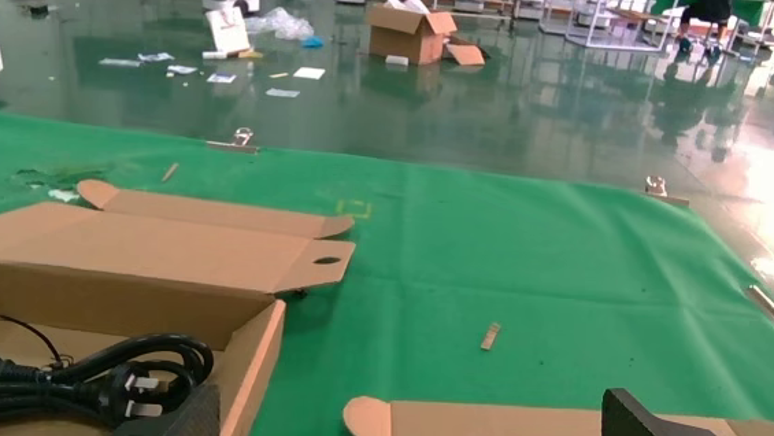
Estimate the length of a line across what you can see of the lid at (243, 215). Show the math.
Real size ~ 29.2 cm
Opposite edges: (78, 192), (347, 230)
Apparent size = sqrt((347 - 78)**2 + (230 - 192)**2) = 272 px
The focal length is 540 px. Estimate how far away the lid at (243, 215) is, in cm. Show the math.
Distance from the camera = focal length * real size / apparent size = 540 * 29.2 / 272 = 58.0 cm
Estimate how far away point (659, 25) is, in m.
5.012
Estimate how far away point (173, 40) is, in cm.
420.5
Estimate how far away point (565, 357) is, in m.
0.429
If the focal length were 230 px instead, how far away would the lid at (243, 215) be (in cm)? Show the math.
Distance from the camera = focal length * real size / apparent size = 230 * 29.2 / 272 = 24.7 cm
